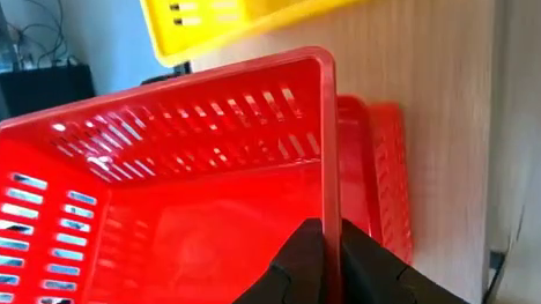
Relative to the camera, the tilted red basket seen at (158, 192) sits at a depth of 21 cm.
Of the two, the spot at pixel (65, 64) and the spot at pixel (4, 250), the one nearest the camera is the spot at pixel (4, 250).
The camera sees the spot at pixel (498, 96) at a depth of 19 cm.
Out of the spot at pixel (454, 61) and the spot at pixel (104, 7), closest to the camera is the spot at pixel (454, 61).
